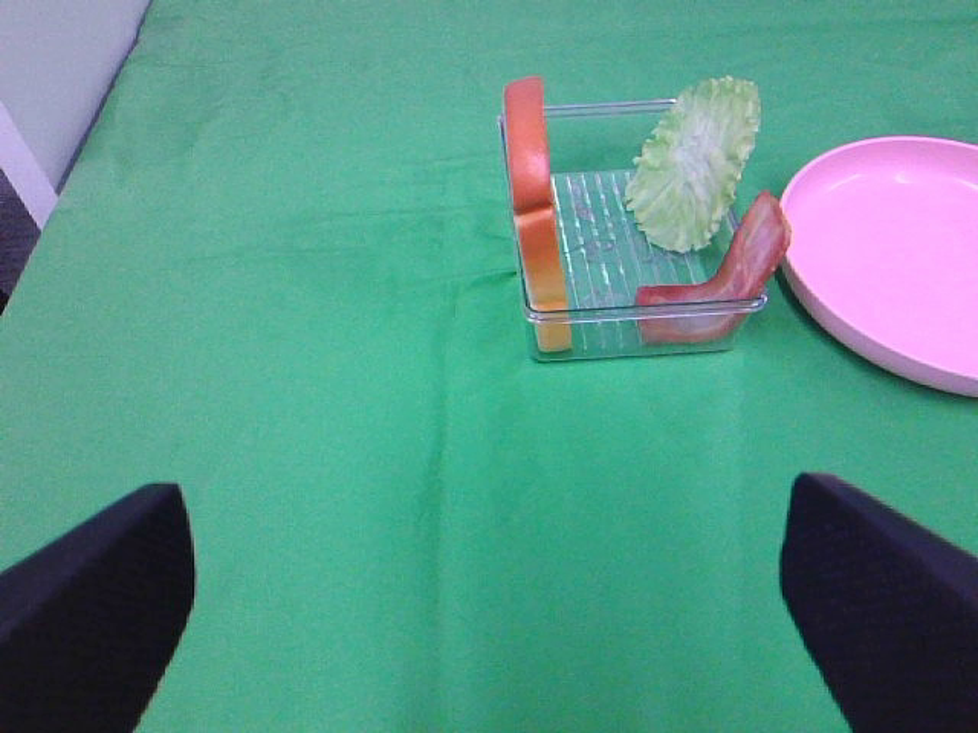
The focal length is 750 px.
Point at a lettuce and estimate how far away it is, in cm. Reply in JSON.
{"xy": [680, 191], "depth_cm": 49.8}
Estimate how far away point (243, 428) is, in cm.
41.9
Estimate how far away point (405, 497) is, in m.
0.391
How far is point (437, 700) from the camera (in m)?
0.331
